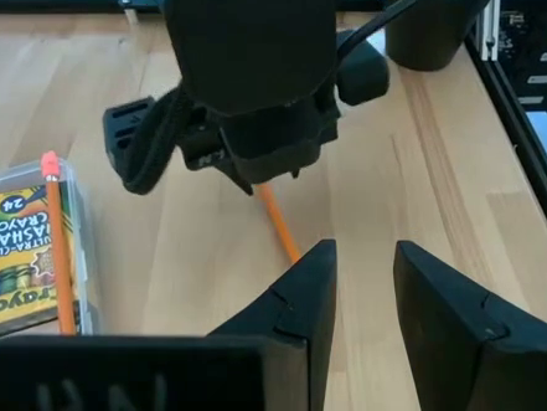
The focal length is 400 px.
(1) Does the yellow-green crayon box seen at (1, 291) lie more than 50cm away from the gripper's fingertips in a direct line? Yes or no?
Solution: no
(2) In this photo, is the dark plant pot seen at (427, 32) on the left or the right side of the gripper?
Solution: right
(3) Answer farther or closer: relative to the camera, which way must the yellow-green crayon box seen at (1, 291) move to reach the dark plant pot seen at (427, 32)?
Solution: farther
